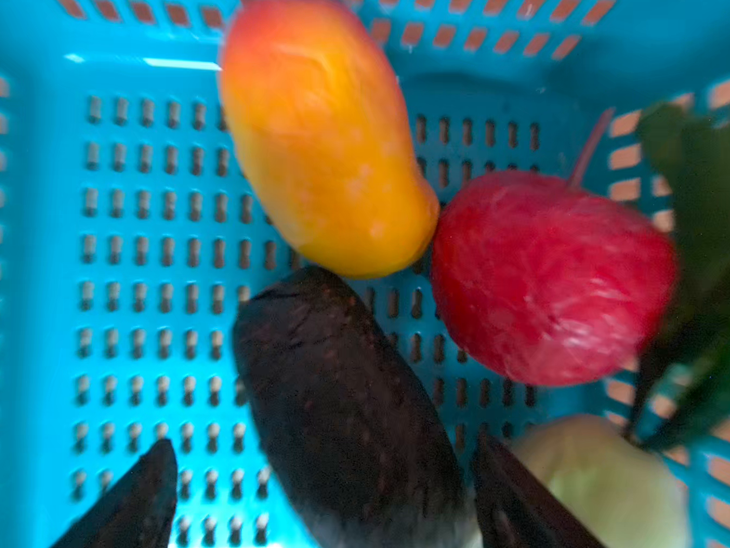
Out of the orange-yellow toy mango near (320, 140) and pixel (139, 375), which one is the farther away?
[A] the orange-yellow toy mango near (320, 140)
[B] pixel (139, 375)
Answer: B
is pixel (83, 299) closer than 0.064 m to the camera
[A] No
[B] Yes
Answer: A
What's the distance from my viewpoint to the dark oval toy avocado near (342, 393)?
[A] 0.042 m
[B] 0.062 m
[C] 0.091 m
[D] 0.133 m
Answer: C
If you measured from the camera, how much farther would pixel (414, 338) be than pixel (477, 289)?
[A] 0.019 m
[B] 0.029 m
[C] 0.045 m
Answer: C
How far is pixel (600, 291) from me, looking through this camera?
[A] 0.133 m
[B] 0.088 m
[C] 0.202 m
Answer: B
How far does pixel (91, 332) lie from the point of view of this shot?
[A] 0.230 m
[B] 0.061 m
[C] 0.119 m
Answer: C
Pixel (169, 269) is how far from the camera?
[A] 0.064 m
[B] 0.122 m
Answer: B
